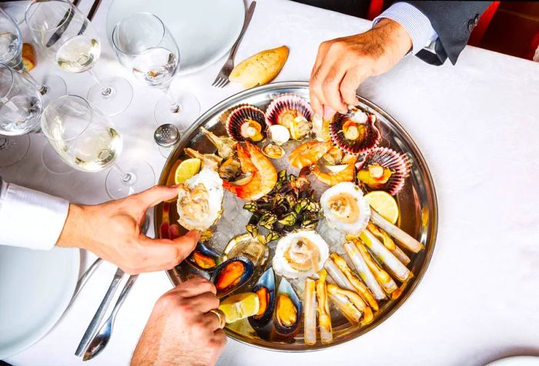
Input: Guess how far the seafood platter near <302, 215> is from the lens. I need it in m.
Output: 0.829 metres
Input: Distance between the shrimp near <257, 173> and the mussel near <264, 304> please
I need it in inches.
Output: 7.2 inches
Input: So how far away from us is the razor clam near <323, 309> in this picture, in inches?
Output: 31.2 inches
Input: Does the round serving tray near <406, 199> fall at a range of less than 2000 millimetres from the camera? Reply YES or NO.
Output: YES
